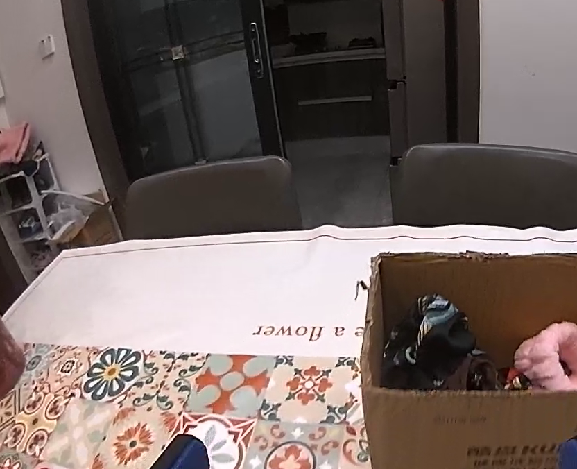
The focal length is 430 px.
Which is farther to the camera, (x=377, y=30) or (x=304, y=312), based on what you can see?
(x=377, y=30)

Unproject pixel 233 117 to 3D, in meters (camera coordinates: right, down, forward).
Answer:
(-0.239, -0.483, 1.715)

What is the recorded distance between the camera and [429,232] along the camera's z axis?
0.670 metres

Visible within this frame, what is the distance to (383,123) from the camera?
338.7 centimetres

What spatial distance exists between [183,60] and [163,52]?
0.109 m

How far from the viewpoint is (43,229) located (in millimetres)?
1814

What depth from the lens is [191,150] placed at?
182.6 centimetres

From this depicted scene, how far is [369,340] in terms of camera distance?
0.869ft

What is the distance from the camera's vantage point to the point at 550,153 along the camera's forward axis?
0.646 meters

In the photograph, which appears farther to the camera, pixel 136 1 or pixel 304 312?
pixel 136 1

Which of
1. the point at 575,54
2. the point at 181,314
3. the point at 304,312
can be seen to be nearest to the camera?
the point at 304,312

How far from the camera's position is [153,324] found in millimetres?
598

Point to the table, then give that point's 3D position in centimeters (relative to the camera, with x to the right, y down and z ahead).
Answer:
[222, 274], at (-10.7, 6.1, 67.9)

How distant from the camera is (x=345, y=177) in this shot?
9.307ft

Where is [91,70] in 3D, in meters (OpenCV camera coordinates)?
(-0.900, -0.751, 1.663)

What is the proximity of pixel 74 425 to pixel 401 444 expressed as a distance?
42.0cm

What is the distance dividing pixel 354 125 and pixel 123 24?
226.6cm

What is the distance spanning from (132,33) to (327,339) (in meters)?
1.675

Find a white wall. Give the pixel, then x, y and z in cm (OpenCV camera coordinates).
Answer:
(554, 18), at (78.1, -75.2, 105.7)
